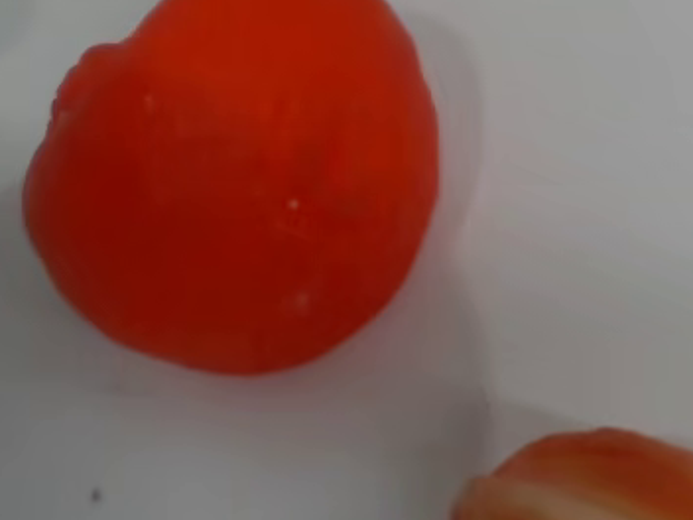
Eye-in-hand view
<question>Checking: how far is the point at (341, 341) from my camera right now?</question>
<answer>9.2 in</answer>
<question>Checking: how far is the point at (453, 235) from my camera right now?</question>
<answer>9.7 in</answer>
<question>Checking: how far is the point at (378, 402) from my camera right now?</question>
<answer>9.1 in</answer>
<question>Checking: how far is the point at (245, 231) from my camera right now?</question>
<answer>8.4 in</answer>
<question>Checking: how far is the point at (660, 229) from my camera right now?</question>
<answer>9.2 in</answer>
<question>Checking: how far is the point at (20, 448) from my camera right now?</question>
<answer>9.7 in</answer>
